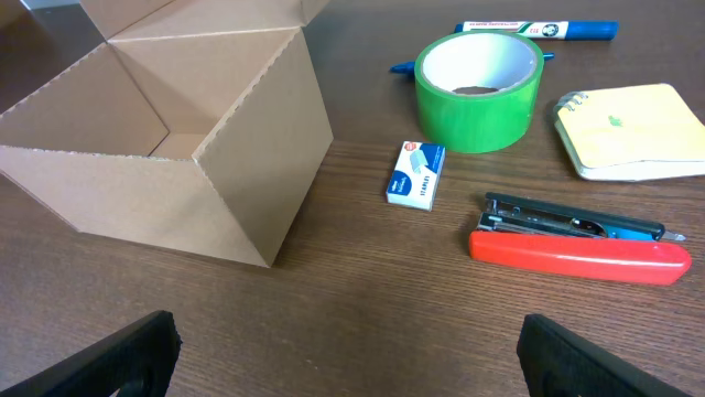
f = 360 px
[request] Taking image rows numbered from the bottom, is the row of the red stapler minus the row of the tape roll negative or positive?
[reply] Negative
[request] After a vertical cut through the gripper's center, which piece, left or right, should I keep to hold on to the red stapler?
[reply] Right
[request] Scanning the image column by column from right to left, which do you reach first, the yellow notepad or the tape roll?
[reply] The yellow notepad
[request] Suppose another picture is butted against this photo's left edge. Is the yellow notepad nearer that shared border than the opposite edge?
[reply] No
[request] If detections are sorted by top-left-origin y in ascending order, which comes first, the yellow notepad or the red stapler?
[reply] The yellow notepad
